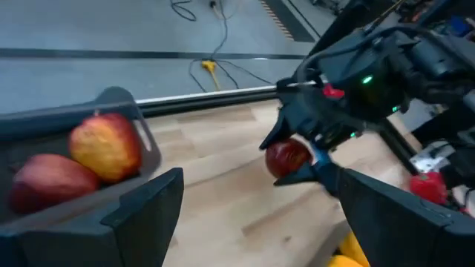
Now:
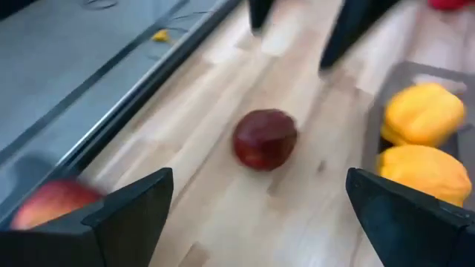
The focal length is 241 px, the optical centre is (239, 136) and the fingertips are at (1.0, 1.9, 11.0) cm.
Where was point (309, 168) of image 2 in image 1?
[278, 234]
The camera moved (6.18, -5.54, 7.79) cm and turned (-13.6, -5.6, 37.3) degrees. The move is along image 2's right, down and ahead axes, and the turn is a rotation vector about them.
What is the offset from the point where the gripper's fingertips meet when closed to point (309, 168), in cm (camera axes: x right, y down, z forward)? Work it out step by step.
Same point in image 1: (278, 234)
Lens distortion: small
Corrected for the turn = (278, 234) rotated by (13.6, 5.6, -37.3) degrees = (332, 129)
Parallax in y = 129 - 168 = -39 px
Pixels from centre = 129 - 136 = -7 px
Depth = (focal length * move down - pixels from centre * move ahead) / parallax = (241 * (-5.54) - (-7) * 7.79) / (-39) = (-1335.14 - (-54.53)) / (-39) = -1280.61 / (-39) = 32.8 cm
Right of the camera = (x - centre x) * depth / focal length = (309 - 239) * 32.8 / 241 = 9.5 cm
Down from the camera = (y - centre y) * depth / focal length = (168 - 136) * 32.8 / 241 = 4.4 cm
Offset = (right, down, depth) - fingertips = (9.5, 4.4, 32.8) - (1.0, 1.9, 11.0) = (8.5, 2.5, 21.8) cm
Between the fingers? no
